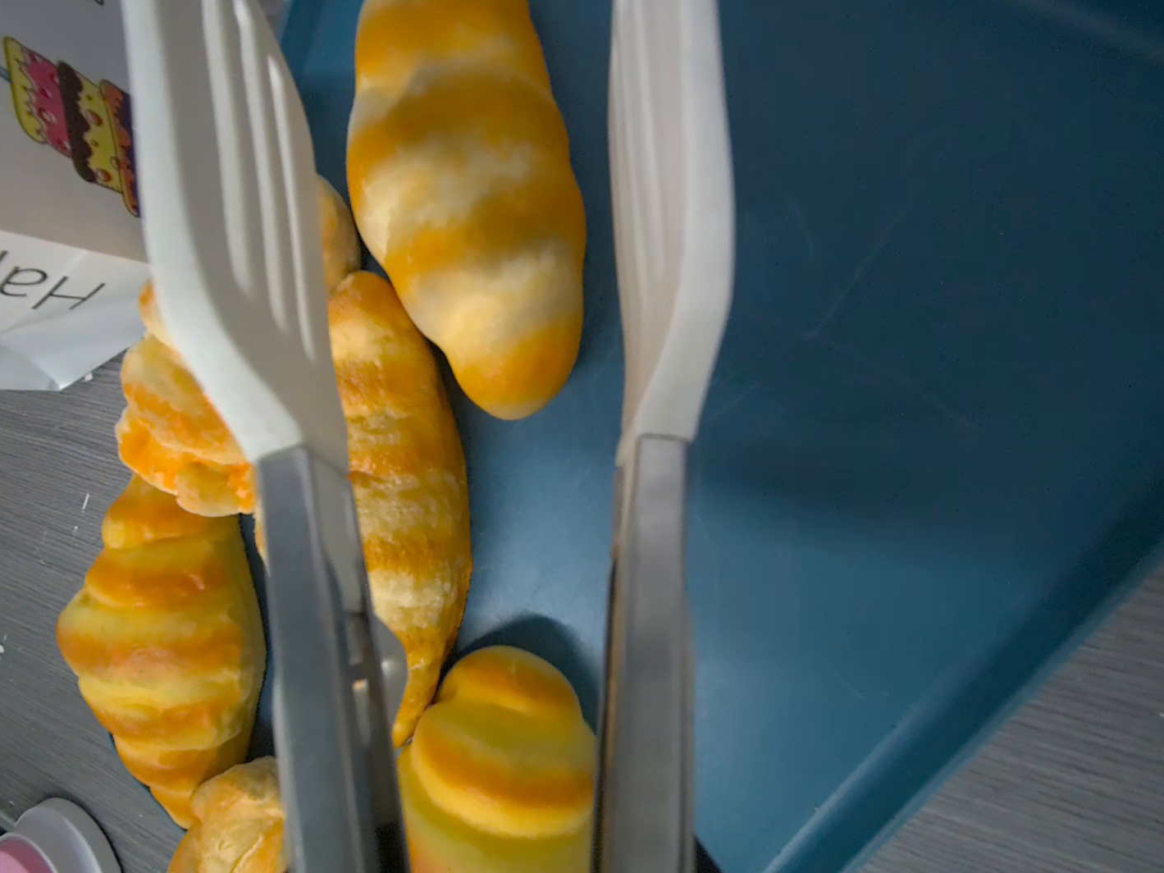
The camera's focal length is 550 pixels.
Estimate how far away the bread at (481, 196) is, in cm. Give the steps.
Physical span ≈ 5.8 cm
Opposite edges: (358, 225), (572, 176)
Apparent span = √((572 − 358)² + (225 − 176)²) = 220 px
Distance from the camera = focal length × physical span / apparent span = 550 × 5.8 / 220 = 14.5 cm
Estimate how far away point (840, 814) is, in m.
0.158
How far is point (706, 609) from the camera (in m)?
0.162
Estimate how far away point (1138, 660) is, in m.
0.133
